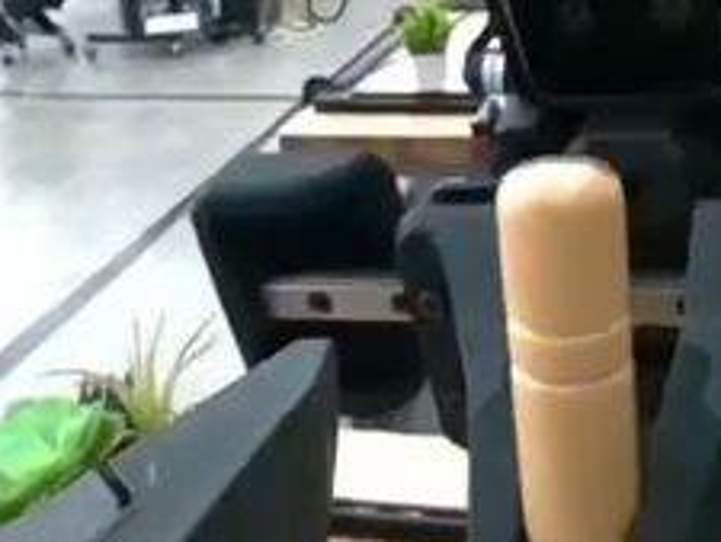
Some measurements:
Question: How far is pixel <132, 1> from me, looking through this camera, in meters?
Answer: roughly 6.033 meters

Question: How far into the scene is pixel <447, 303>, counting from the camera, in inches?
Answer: roughly 7.7 inches

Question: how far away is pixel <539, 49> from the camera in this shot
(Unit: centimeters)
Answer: roughly 19.4 centimeters

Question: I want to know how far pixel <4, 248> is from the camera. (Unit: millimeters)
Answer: roughly 3750 millimeters

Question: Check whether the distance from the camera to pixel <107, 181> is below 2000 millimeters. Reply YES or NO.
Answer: NO

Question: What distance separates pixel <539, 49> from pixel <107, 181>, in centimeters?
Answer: roughly 424.2 centimeters

